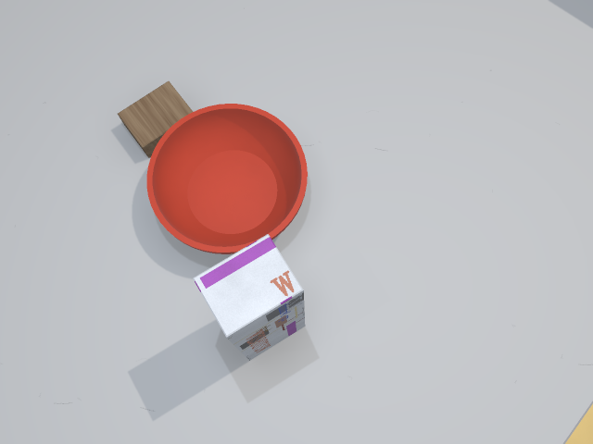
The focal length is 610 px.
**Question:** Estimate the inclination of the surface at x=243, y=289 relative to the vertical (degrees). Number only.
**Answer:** 90

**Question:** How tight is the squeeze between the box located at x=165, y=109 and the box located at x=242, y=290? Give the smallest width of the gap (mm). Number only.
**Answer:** 168

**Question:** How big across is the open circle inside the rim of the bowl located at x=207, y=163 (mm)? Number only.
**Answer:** 127

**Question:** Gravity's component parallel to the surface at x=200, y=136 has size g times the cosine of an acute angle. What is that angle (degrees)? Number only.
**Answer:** 35

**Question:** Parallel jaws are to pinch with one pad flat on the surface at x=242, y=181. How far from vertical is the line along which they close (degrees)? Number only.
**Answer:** 0

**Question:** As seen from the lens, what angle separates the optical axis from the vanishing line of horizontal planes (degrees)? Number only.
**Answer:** 72

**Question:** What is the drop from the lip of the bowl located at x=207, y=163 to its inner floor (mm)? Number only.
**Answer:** 38

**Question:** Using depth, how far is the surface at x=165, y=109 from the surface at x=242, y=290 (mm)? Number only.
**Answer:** 251

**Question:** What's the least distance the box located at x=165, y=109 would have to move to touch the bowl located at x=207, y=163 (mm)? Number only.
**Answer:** 14

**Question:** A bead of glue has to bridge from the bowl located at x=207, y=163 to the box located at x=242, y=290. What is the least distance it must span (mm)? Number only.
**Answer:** 27

